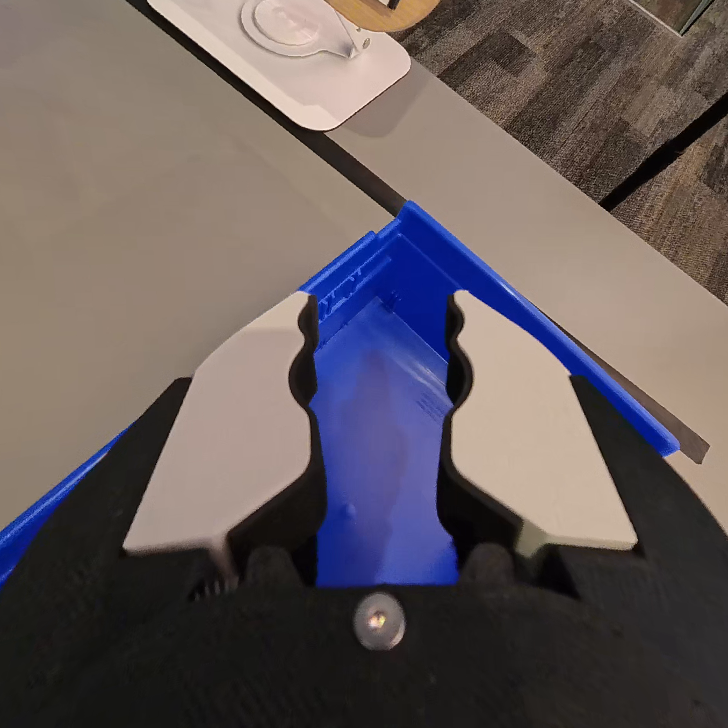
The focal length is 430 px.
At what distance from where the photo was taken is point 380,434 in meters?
0.31

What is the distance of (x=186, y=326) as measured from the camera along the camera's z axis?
1.015ft

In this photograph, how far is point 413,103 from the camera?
413 mm

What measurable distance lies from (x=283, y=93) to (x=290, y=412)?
0.39 meters

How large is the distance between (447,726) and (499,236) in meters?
0.39

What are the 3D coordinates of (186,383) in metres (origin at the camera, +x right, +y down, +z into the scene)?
(-0.039, 0.003, 0.097)

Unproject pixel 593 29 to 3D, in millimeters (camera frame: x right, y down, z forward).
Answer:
(1013, -1485, 1717)

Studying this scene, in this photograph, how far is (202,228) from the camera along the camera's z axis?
0.33 metres

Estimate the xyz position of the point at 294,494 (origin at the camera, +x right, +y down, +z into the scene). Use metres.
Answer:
(-0.011, 0.020, 0.073)

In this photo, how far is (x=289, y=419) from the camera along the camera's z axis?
8.5cm

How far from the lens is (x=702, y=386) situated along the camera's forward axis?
0.39 m

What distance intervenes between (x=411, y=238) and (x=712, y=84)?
248.2cm

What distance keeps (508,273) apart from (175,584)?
369 mm

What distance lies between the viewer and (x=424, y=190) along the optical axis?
0.38 m

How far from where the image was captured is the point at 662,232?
1425 mm

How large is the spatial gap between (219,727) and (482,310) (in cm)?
9.6

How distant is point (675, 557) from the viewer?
0.06 metres
